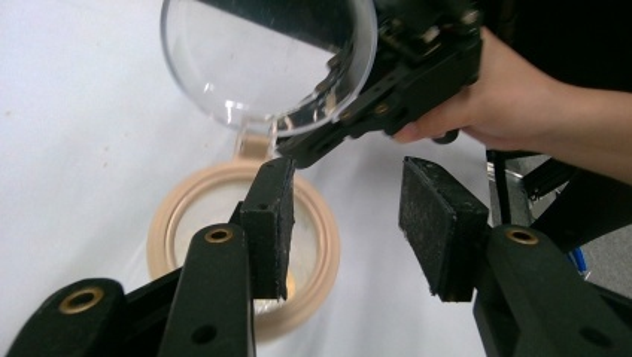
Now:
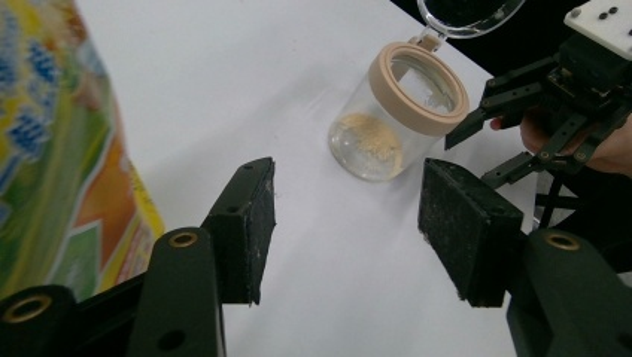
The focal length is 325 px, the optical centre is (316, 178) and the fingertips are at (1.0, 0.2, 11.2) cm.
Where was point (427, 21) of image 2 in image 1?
[236, 125]
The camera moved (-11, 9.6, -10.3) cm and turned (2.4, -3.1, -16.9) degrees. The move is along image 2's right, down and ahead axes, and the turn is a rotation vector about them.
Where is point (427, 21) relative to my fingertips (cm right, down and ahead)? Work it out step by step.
In image 1: (236, 125)
Lens distortion: small
Corrected for the turn = (236, 125) rotated by (-2.4, 3.1, 16.9) degrees = (271, 121)
Disparity in x = 271 - 427 = -156 px
Pixels from centre = 271 - 316 = -45 px
Depth = (focal length * move right - pixels from centre * move ahead) / disparity = (325 * (-11) - (-45) * (-10.3)) / (-156) = (-3575 - 463.5) / (-156) = -4038.5 / (-156) = 25.9 cm
Right of the camera: about 8.9 cm
Down from the camera: about -12.7 cm
From the fingertips = (right, down, depth) - fingertips = (8.9, -12.7, 25.9) - (1.0, 0.2, 11.2) = (7.9, -12.9, 14.7) cm
Between the fingers? no
